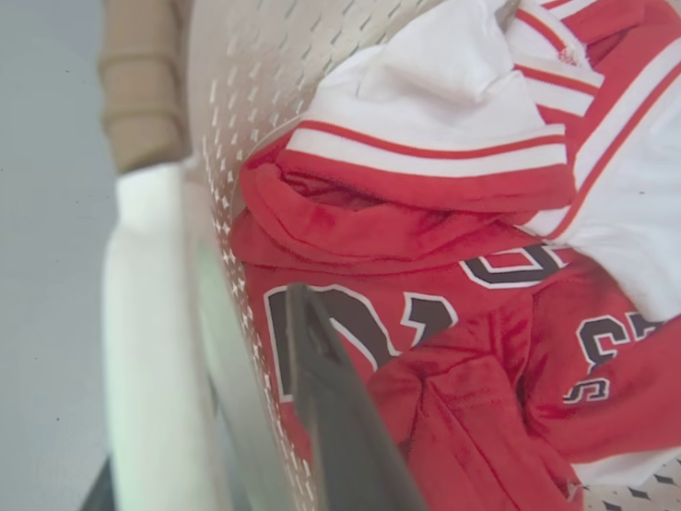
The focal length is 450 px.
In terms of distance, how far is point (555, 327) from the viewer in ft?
0.789

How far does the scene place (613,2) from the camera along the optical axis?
0.772ft

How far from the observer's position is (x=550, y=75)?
229 millimetres

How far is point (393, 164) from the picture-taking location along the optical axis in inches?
8.82

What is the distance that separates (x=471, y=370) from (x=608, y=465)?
0.076 m

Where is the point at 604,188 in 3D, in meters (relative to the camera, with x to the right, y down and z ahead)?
(0.125, -0.032, 0.237)

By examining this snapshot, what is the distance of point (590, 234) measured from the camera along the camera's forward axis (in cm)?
23.5

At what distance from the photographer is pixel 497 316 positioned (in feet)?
0.781

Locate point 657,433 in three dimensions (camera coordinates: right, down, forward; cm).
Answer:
(14.4, 8.2, 22.4)

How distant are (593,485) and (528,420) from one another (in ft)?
0.129

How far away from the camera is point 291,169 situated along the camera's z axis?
22.0 cm

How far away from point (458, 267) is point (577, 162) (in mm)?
75

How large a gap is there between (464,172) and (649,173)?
0.092m

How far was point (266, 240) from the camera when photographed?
0.719 ft

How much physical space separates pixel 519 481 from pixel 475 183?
0.135 metres

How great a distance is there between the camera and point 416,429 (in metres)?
0.215

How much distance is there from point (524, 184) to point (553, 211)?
2.4cm

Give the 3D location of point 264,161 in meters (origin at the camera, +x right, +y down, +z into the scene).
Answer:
(-0.038, -0.046, 0.220)
